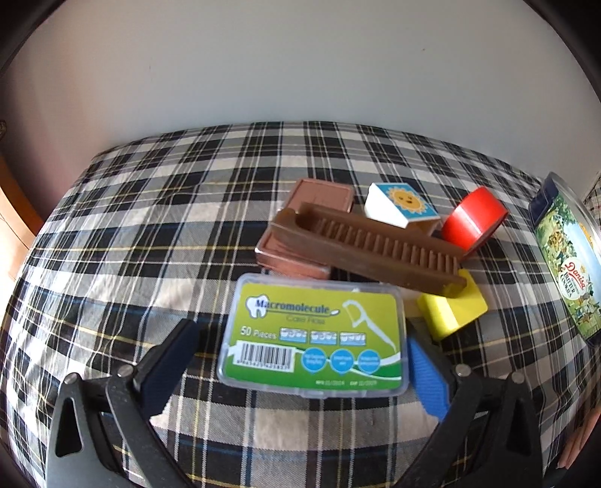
Judge whether point (157, 337) lies more than 7.5 centimeters away from the camera. yes
In this image, is point (384, 306) over 4 centimeters away from the camera? yes
Camera-to-point (258, 197) range, in centimetres? Round it. Along the camera's viewing axis, point (258, 197) is 17 centimeters out.
Estimate the distance from the camera to point (391, 238). (Unit: centimetres) Round it. The distance between the camera and point (391, 238) comes out to 10 centimeters.
Find the distance between point (238, 181) and the camera. (Unit: centimetres) Round it. The depth at point (238, 181) is 18 centimeters.
Estimate the camera's range to point (486, 214). (Unit: centimetres) Round it. From the viewpoint of this photo, point (486, 214) is 10 centimeters away.
Depth to point (461, 309), please. (Unit: centimetres) Round it. The estimated depth of point (461, 309) from the camera is 9 centimeters.
dist point (486, 214) to point (461, 309), in centimetres? Round it. The 3D distance between point (486, 214) and point (461, 309) comes to 6 centimeters.
